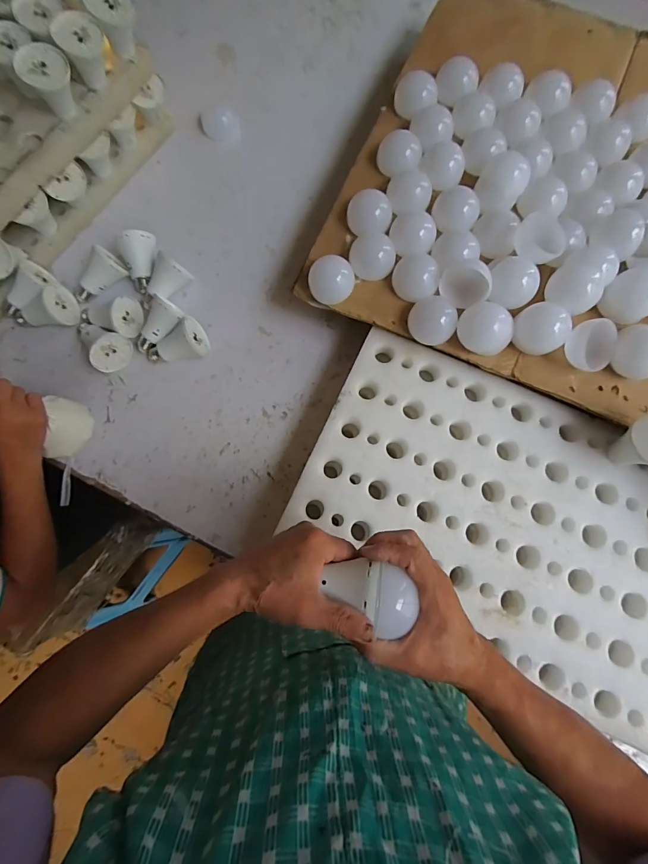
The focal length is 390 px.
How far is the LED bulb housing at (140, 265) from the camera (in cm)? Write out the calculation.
Edges: (144, 230), (141, 293)
True size: about 10.4 cm
Size in the image = sqrt((144 - 141)^2 + (293 - 230)^2) = 63 px
Distance from the camera = focal length * true size / size in the image = 390 * 10.4 / 63 = 64.4 cm
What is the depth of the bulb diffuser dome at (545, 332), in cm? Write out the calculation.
Edges: (513, 329), (572, 329)
True size: about 7.9 cm
Size in the image = 572 - 513 = 59 px
Distance from the camera = focal length * true size / size in the image = 390 * 7.9 / 59 = 52.2 cm
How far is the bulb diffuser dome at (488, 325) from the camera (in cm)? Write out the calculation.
Edges: (456, 329), (513, 329)
True size: about 7.6 cm
Size in the image = 513 - 456 = 57 px
Distance from the camera = focal length * true size / size in the image = 390 * 7.6 / 57 = 52.0 cm
